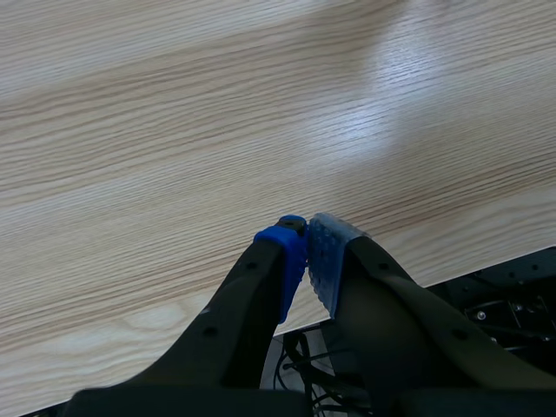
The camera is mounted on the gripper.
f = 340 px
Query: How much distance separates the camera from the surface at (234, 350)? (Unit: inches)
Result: Close to 2.5 in.
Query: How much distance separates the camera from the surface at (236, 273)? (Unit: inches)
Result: Close to 3.5 in.
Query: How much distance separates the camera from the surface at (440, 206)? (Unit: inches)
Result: Close to 8.2 in.
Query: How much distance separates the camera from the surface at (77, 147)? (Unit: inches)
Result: Close to 8.8 in.
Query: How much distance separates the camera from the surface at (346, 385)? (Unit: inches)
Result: Close to 14.6 in.
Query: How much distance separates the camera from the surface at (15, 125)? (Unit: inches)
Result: Close to 9.0 in.
